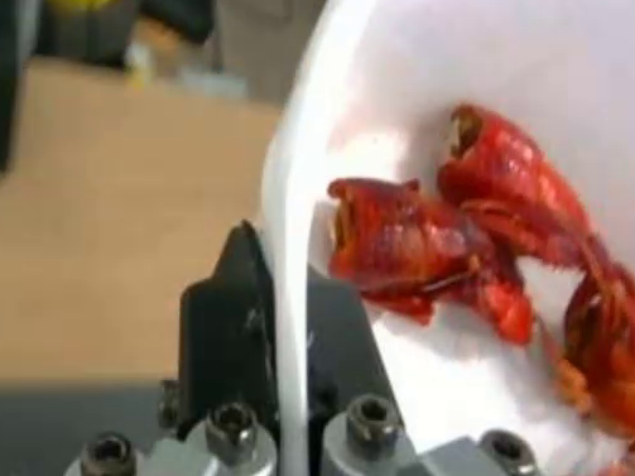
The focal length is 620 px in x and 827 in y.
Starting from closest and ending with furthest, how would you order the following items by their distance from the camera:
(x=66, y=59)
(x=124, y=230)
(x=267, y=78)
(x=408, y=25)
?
(x=408, y=25), (x=124, y=230), (x=66, y=59), (x=267, y=78)

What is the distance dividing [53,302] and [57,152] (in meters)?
0.12

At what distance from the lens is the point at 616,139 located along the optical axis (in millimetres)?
238

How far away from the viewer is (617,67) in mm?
227

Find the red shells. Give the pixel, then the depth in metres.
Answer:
[532,246], 0.228 metres

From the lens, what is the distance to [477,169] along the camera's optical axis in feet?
0.74

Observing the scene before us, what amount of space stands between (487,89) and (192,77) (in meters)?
1.77

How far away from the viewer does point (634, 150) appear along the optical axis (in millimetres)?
238

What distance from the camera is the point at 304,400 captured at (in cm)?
11.0

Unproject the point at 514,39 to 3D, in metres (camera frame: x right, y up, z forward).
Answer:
(0.063, 0.049, 0.218)

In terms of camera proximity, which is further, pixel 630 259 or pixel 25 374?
pixel 25 374

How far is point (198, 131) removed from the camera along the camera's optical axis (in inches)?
23.89

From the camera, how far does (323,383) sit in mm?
114

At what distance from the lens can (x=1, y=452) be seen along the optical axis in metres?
0.36

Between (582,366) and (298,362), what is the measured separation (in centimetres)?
15.4

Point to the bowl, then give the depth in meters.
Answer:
(609,29), 0.219 meters

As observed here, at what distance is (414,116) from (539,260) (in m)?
0.06

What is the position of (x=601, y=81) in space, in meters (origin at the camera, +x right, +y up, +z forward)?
(0.094, 0.040, 0.230)

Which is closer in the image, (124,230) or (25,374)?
(25,374)
